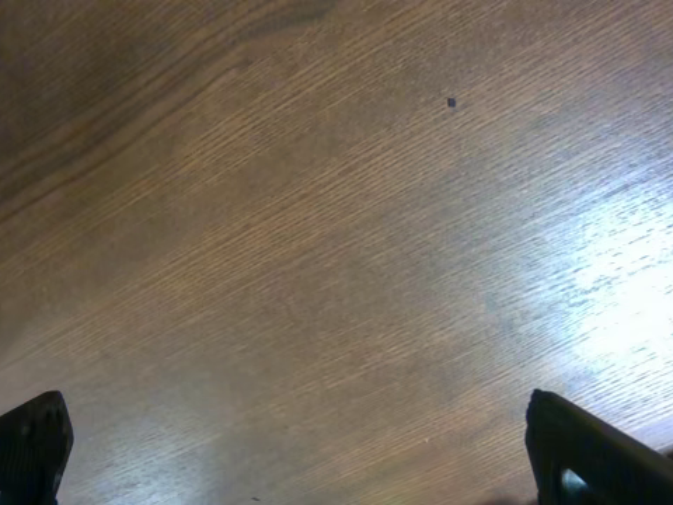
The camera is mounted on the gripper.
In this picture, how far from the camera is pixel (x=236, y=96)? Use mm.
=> about 234 mm
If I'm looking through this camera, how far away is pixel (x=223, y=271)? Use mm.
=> about 258 mm
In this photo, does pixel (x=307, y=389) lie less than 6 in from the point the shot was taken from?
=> no
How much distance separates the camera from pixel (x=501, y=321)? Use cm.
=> about 27 cm
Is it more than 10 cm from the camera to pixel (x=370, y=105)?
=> yes
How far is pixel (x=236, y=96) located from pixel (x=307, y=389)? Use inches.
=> about 7 in
